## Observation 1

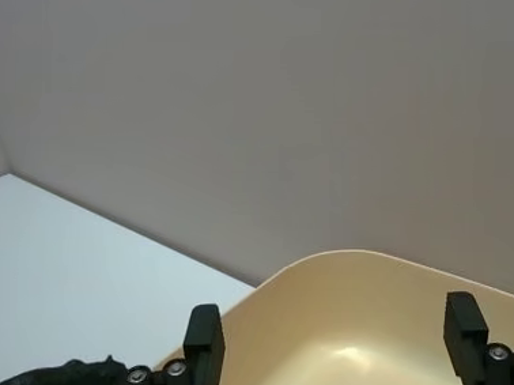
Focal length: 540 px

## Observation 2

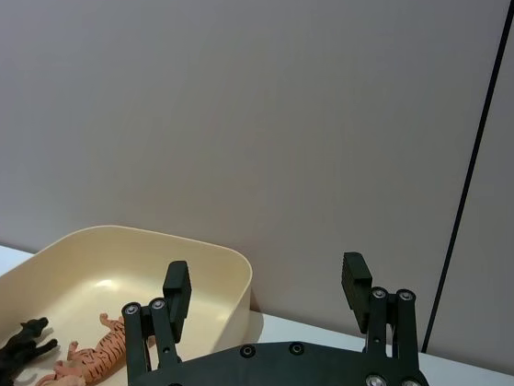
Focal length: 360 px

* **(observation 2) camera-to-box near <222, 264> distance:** 41.5 cm
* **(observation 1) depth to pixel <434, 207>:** 29.5 cm
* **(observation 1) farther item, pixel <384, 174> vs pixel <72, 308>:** pixel <72, 308>
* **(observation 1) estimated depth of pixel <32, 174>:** 69.4 cm
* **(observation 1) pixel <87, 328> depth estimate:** 46.9 cm
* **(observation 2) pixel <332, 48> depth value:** 28.9 cm
